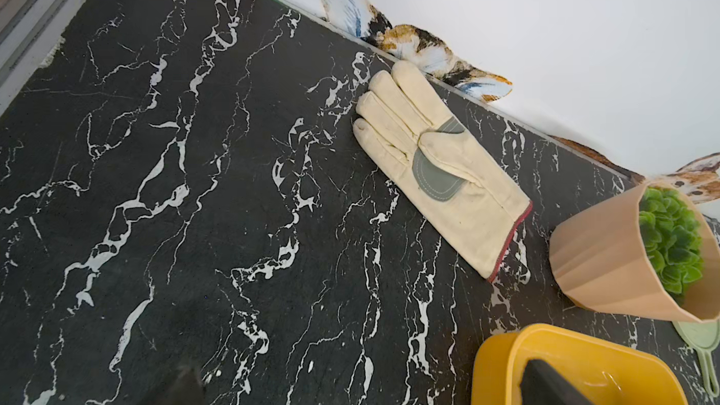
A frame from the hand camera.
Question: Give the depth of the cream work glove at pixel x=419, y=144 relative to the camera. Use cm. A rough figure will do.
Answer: 40 centimeters

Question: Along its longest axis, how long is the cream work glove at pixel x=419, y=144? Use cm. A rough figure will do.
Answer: 24 centimeters

